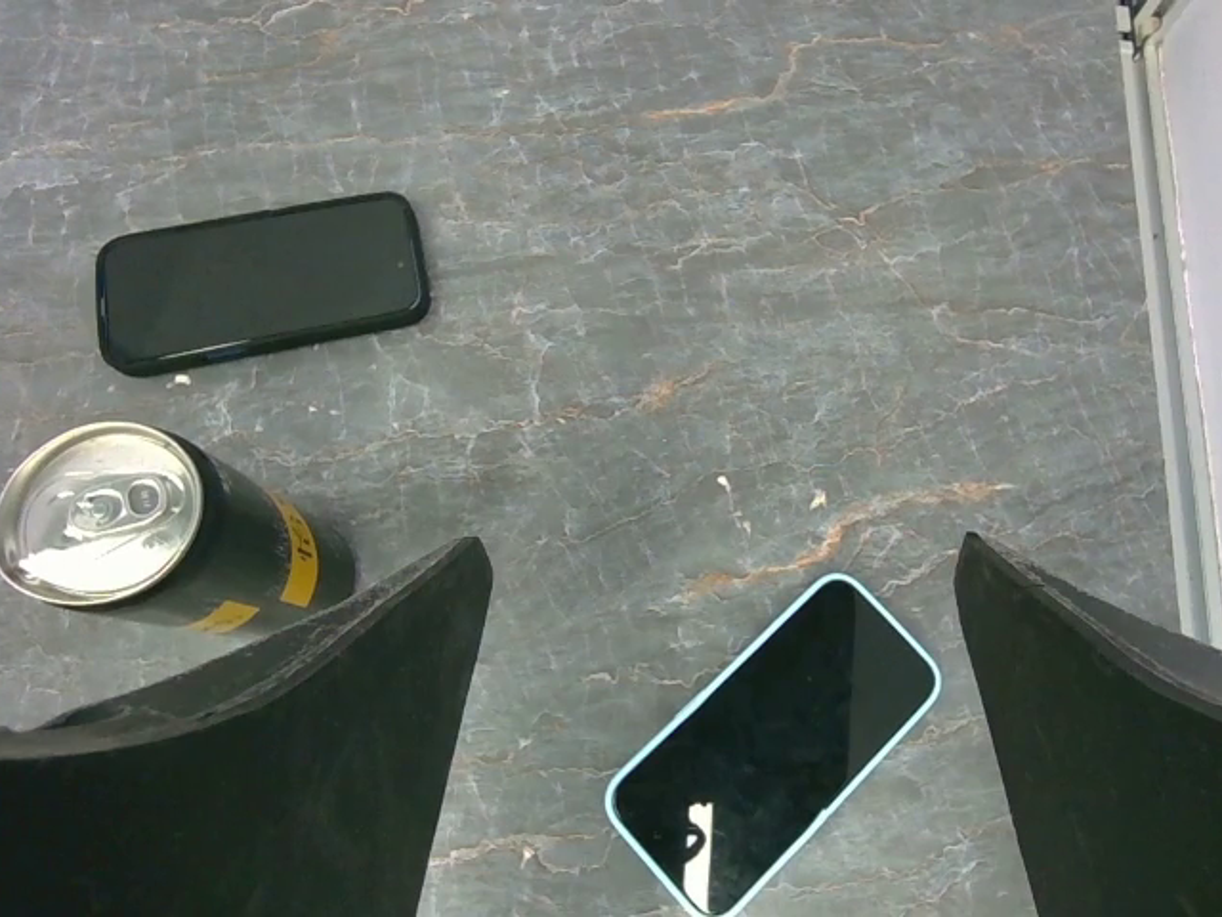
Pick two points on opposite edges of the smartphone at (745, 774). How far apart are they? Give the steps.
Physical size ≈ 15.2 cm
Edges: (651, 869), (897, 624)
Size in pixels = √((897 − 651)² + (869 − 624)²) = 347 px
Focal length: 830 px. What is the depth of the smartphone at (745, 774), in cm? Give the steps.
Depth = focal length × physical size / size in pixels = 830 × 15.2 / 347 = 36.4 cm
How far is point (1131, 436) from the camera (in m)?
0.44
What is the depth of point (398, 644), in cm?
10.9
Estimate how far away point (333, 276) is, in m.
0.41
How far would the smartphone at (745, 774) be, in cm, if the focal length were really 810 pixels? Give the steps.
Depth = focal length × physical size / size in pixels = 810 × 15.2 / 347 = 35.5 cm
